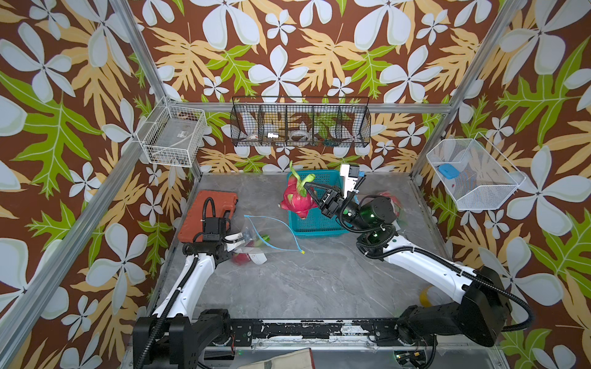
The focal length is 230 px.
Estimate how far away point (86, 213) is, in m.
0.57
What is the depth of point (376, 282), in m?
0.87
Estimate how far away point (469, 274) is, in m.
0.44
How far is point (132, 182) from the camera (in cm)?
76.2
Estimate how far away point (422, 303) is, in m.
0.81
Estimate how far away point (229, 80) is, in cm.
87.5
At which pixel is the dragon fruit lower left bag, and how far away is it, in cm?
(242, 258), 82.5 cm
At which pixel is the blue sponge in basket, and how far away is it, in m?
(447, 169), 0.875 m
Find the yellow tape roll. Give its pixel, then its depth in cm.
(425, 300), 78.5 cm
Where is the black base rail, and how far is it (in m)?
(247, 331), 0.756 m
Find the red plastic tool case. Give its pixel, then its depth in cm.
(223, 202), 103.5 cm
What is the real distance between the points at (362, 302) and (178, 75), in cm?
109.9
